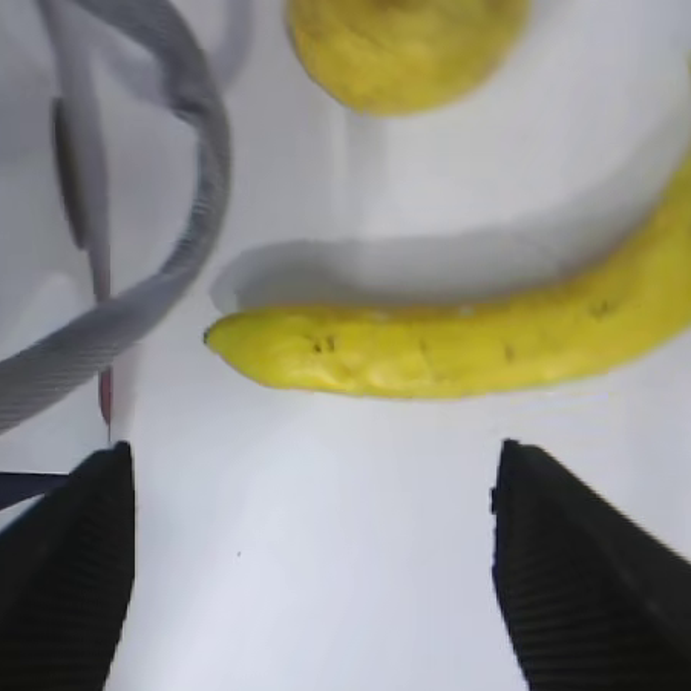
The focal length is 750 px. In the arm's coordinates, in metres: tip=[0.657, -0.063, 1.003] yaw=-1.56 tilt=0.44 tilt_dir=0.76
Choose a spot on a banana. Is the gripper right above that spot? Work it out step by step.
Banana: at (498, 331)
Going straight down, the gripper lands at: (435, 362)
Offset right in the image ≈ 0.021 m
Offset up in the image ≈ 0.011 m
Image right, in the arm's axes = (cos(yaw), sin(yaw)) = (cos(-1.56), sin(-1.56)) = (0.011, -1.000)
Image up, in the arm's axes = (-sin(yaw), cos(yaw)) = (1.000, 0.011)
Move = offset right · image right + offset up · image up = 0.021 · (0.011, -1.000) + 0.011 · (1.000, 0.011) = (0.011, -0.021) m
Target = tip + move = (0.657, -0.063) + (0.011, -0.021) = (0.668, -0.084) m
Distance to move = √(0.011² + (-0.021)²) = 0.024 m
Lined up (within 0.02 m)? 0.024 ≥ 0.02, so no
